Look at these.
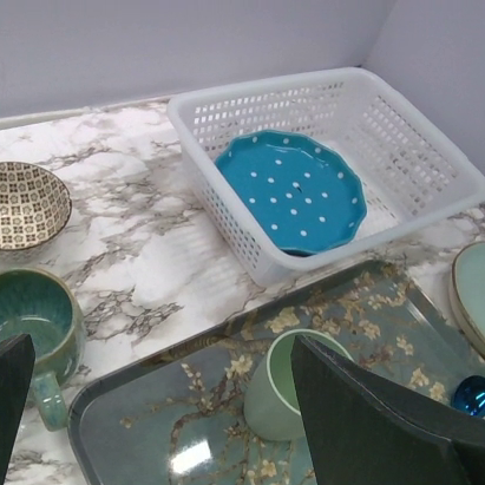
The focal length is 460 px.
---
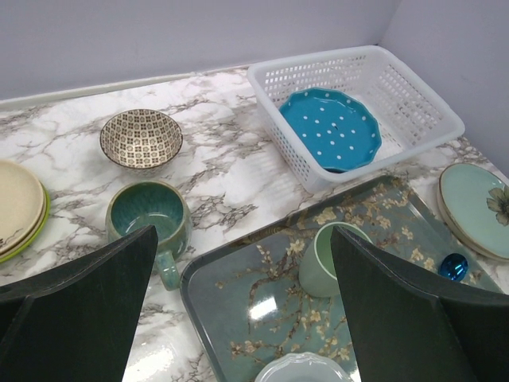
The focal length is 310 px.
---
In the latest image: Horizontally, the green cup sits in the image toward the left.
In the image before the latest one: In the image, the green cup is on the left.
